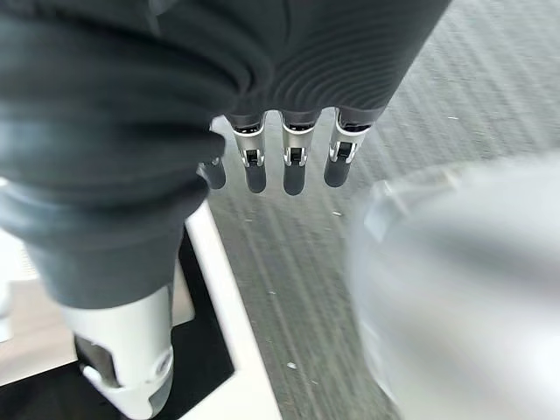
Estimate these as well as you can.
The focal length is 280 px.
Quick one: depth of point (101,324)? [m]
0.07 meters

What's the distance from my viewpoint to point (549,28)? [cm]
51 centimeters

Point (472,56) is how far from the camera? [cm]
56 centimeters

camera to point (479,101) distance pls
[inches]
22 inches

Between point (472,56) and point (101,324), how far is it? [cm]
76 centimeters

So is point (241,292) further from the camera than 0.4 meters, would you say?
yes

